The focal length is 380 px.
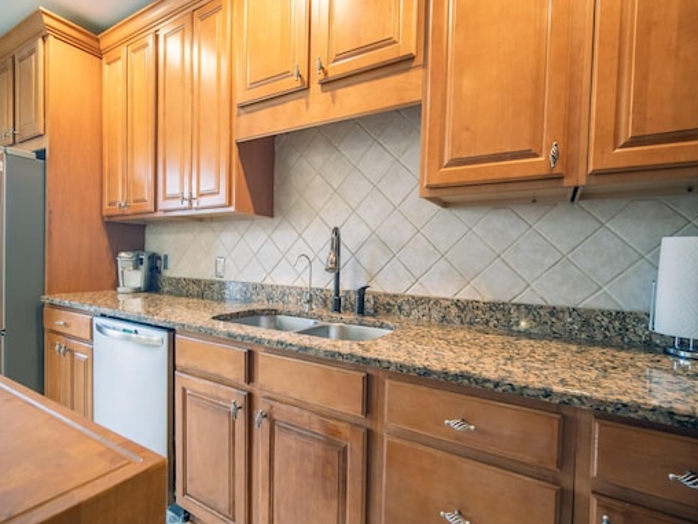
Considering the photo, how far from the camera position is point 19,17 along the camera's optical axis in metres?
2.34

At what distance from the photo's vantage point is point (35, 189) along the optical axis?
86.7 inches

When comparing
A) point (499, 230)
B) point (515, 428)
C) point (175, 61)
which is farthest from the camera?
point (175, 61)

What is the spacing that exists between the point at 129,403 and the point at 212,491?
1.95ft

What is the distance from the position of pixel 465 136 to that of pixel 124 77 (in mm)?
2178

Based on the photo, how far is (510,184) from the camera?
1.23 m

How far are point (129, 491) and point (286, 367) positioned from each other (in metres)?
0.80

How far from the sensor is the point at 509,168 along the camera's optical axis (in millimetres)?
1199

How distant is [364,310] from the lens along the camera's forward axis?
69.6 inches

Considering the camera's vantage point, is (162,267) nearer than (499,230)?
No

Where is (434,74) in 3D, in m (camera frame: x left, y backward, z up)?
(-0.28, -1.31, 0.62)

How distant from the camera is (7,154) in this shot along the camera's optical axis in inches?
81.9

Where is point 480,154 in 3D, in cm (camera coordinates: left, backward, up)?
(-41, -124, 34)

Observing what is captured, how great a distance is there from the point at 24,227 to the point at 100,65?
1.16 metres

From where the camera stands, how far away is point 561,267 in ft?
4.68

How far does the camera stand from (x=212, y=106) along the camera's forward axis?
75.6 inches

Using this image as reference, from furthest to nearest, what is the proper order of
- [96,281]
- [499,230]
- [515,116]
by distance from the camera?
[96,281], [499,230], [515,116]

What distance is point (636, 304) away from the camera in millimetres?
1311

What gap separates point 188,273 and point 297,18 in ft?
5.32

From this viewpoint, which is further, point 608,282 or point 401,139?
point 401,139

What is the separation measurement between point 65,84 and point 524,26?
2562mm

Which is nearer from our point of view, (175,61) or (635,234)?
(635,234)

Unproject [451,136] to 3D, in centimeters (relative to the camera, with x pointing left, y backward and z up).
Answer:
(-33, -128, 41)
